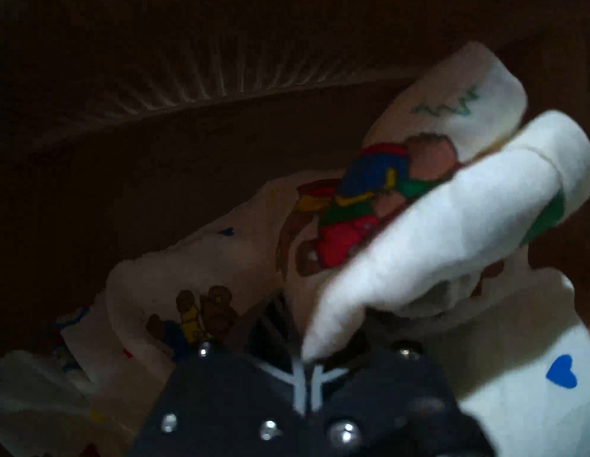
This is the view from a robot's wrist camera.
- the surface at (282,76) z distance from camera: 6.7 inches
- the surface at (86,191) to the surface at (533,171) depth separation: 5.7 inches
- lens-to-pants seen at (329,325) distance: 3.2 inches
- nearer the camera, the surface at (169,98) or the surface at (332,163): the surface at (169,98)
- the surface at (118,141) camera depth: 8.0 inches
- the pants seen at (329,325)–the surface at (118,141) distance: 8.1 inches
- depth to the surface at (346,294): 3.1 inches
